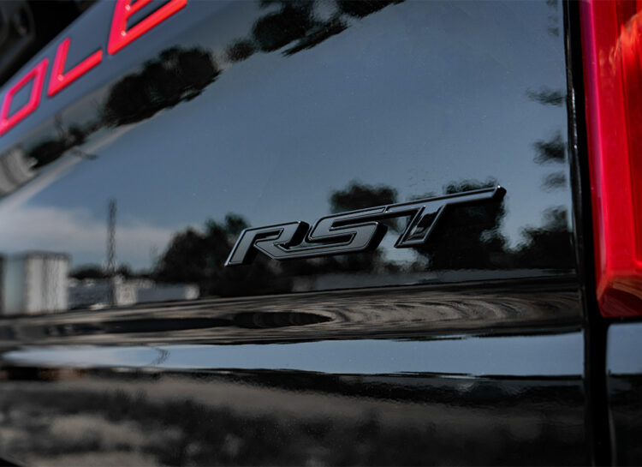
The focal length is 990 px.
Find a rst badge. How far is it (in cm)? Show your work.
Pixel: (351, 230)
Endpoints: (228, 258), (502, 196)
Size in pixels = √((502 − 228)² + (258 − 196)²) = 281 px
Real size ≈ 15.5 cm
Depth = focal length × real size / size in pixels = 990 × 15.5 / 281 = 54.6 cm
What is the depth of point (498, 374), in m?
0.483
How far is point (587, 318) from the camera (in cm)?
46.4
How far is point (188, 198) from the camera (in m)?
0.638
